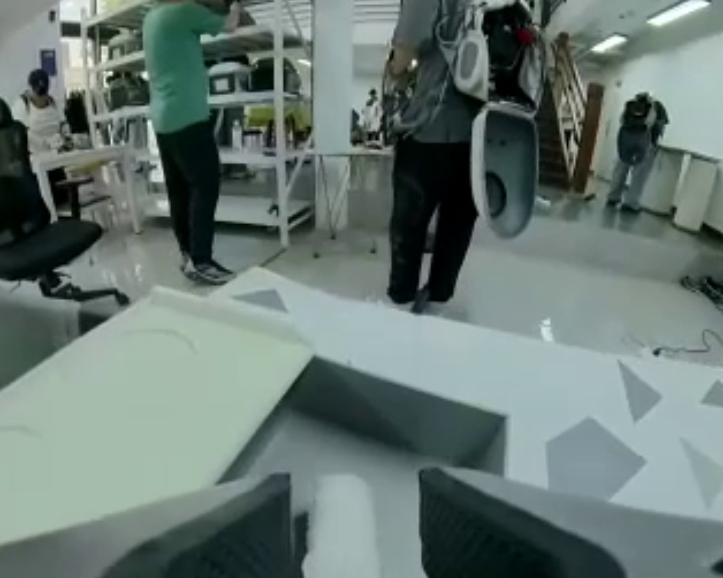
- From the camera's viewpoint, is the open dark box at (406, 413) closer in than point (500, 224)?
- Yep
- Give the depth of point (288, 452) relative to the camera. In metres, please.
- The camera is 0.207 m from point (288, 452).
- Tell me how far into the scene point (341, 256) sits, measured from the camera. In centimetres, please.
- 231.0 cm, roughly.
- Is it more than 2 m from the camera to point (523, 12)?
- Nope
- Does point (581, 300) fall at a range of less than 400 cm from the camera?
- Yep
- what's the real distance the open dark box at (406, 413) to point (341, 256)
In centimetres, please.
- They're about 213.1 cm apart.
